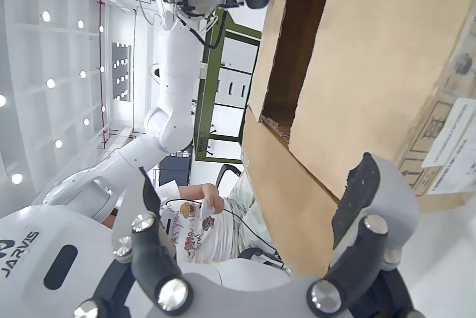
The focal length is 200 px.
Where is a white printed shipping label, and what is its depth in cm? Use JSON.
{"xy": [444, 145], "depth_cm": 12.8}
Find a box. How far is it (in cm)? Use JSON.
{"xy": [398, 52], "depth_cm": 11.8}
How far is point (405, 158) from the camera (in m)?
0.12
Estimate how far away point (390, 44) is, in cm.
12.2
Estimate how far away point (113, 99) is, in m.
6.52
